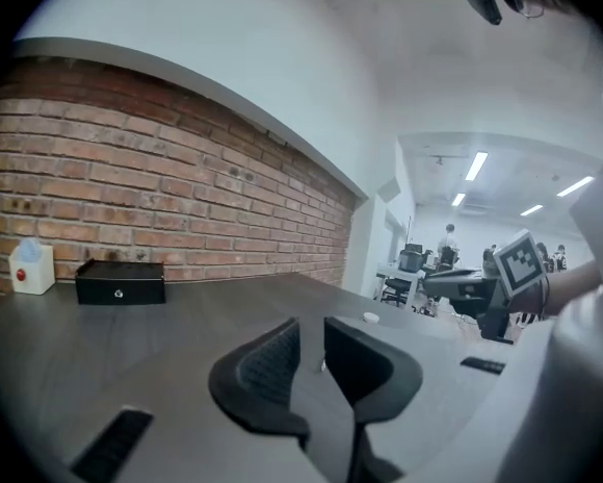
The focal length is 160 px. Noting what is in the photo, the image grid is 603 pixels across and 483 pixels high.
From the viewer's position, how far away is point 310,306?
0.512 metres

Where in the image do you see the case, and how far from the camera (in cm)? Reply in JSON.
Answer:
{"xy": [371, 316], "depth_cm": 45.5}

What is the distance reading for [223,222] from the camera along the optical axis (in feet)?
1.937

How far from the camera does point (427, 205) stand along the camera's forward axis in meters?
3.747

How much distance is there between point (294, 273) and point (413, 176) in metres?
4.094

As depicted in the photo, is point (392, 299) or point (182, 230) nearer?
point (182, 230)

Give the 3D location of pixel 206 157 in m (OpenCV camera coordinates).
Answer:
(-0.354, -0.309, 0.496)

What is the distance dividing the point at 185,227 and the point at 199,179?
0.178 m

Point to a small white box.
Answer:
[30,268]

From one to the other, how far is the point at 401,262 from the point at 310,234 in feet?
4.302

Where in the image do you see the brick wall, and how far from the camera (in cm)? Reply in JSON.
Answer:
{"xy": [166, 199], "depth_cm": 42.6}

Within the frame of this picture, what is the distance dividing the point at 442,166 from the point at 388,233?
6.695 feet

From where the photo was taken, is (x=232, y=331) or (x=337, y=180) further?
(x=337, y=180)

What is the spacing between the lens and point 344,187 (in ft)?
4.102

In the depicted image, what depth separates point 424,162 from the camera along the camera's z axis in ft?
8.445

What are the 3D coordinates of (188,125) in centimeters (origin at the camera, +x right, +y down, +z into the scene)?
(-40.6, -41.1, 41.7)

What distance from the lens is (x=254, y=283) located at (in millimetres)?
641

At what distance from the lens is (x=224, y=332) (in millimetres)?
301

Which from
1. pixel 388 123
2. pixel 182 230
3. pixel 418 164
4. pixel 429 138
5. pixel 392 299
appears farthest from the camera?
pixel 418 164

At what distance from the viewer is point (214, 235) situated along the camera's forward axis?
572 millimetres
